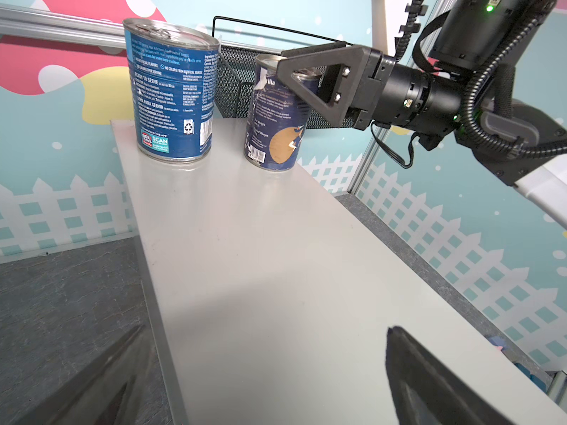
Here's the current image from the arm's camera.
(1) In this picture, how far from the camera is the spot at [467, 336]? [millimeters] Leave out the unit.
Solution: 195
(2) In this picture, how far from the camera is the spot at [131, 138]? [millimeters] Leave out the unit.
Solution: 270
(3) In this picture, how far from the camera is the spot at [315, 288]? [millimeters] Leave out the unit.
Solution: 188
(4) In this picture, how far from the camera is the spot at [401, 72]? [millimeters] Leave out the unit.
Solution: 241
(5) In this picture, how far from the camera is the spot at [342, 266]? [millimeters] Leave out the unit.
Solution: 212
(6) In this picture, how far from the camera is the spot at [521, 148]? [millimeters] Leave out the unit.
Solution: 245
